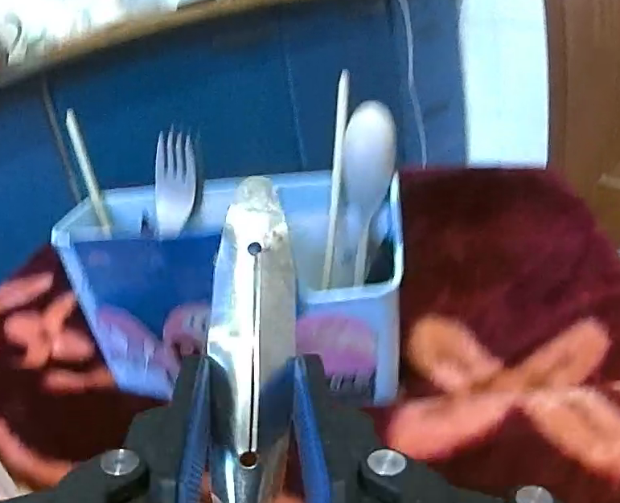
What's the range from the camera to the holder at 135,323, in cm?
25.8
What's the range from the camera to the metal spoon at 256,283, in cm?
12.3
What's the range from the camera to point 327,240, in cm?
27.8
What's the range from the camera to point 537,214, in cm?
41.5
What's the range from the camera to point 511,55, in cm?
133.0
What's the range from the camera to point 291,345, in cm?
12.2
Checking: how far is point 610,316 from the holder at 135,323, in cm?
30.6
quick check: point 152,43 or point 610,316 closer to cam?
point 610,316
